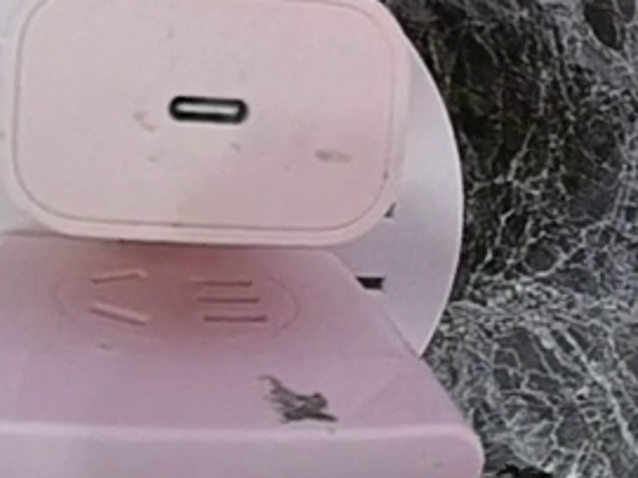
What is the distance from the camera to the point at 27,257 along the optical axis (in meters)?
0.105

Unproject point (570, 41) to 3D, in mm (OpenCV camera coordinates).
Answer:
(55, -40, 166)

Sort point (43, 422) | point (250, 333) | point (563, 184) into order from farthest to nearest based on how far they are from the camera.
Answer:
point (563, 184) → point (250, 333) → point (43, 422)

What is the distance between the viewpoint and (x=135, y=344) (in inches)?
3.36

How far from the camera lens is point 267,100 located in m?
0.081

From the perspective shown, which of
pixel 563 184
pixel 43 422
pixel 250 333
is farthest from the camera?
pixel 563 184

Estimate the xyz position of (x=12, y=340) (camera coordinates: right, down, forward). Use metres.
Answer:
(-0.032, 0.011, 0.081)

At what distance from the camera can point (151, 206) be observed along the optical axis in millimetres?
81

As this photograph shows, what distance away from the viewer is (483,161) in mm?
168

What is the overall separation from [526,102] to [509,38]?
14 millimetres

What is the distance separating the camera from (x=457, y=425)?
7.8 centimetres

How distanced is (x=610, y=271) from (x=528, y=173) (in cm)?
3.5

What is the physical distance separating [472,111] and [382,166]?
0.277 ft

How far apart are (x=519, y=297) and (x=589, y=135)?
0.039 metres

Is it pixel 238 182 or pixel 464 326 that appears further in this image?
pixel 464 326

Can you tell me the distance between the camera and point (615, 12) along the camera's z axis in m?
0.167

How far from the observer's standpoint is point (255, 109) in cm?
8.1

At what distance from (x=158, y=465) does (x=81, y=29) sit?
42 millimetres

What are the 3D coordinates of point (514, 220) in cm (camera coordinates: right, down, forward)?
(4.3, -0.3, 17.4)

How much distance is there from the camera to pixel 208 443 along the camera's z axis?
7.1cm

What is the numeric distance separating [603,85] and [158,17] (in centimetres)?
12.4

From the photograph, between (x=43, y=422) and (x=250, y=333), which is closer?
(x=43, y=422)

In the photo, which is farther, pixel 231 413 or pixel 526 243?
pixel 526 243
